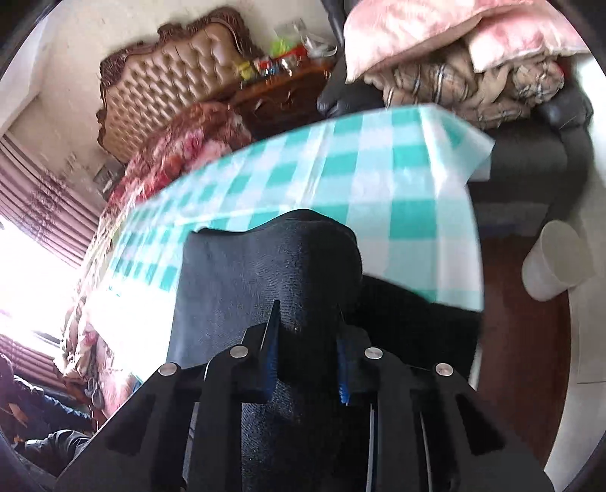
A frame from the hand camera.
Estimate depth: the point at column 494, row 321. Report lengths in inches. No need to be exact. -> 24
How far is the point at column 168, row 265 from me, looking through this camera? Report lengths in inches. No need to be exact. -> 18
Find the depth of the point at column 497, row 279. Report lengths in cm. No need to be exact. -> 65
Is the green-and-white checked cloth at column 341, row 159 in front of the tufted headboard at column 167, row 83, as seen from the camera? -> Yes.
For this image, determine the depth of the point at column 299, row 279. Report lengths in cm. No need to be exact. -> 12
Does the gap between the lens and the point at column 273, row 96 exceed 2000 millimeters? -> No.
